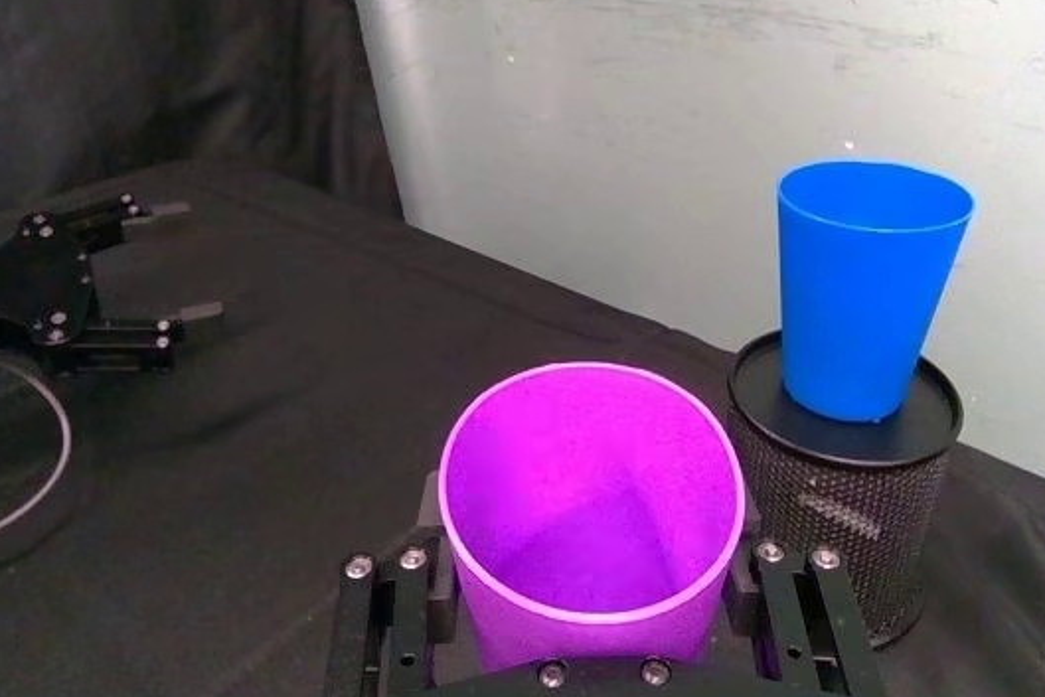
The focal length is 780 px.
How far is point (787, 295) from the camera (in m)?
0.280
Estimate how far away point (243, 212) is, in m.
0.721
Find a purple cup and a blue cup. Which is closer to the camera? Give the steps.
Purple cup: pixel (593, 486), depth ≈ 17.1 cm
Blue cup: pixel (866, 309), depth ≈ 25.5 cm
Depths: 17.1 < 25.5
Answer: purple cup
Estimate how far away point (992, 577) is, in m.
0.327
